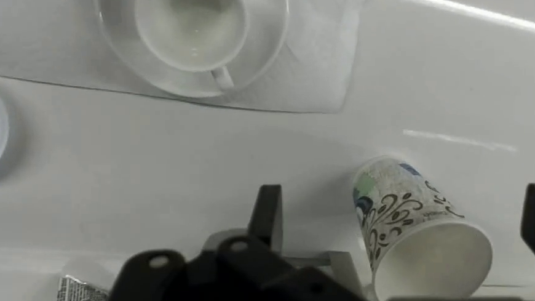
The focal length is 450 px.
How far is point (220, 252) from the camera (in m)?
0.11
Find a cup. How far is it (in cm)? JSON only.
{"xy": [447, 243], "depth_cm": 31.3}
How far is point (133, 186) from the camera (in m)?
0.36
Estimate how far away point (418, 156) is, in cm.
39.5
